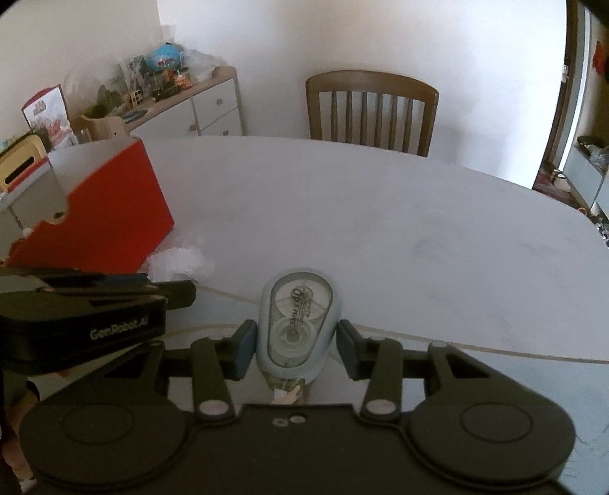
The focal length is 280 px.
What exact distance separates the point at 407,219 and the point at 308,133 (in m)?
0.920

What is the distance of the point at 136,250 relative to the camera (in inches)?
9.50

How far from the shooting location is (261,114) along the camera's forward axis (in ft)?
3.467

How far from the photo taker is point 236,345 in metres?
0.101

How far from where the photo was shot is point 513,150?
2.656 feet

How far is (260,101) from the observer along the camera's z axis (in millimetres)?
1012

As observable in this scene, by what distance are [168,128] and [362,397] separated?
0.829 meters

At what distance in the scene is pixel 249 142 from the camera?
433mm

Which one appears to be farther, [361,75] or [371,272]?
[361,75]

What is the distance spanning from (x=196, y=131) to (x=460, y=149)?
0.963 m

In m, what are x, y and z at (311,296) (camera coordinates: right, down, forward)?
(0.006, 0.019, 0.149)

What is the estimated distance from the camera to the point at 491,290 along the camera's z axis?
0.204 meters

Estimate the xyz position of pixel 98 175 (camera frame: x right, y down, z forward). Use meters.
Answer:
(-0.164, -0.069, 0.182)

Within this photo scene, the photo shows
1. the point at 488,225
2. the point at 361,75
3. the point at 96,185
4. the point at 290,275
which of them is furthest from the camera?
the point at 361,75

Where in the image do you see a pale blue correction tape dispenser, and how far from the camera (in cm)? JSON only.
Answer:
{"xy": [299, 324], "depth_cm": 13.6}

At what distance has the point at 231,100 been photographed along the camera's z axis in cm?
96.3

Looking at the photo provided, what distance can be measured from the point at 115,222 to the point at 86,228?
3.1cm

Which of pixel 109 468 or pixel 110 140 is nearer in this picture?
pixel 109 468

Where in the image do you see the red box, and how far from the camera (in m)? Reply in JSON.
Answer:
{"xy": [99, 225], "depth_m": 0.194}

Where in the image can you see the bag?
(179,263)
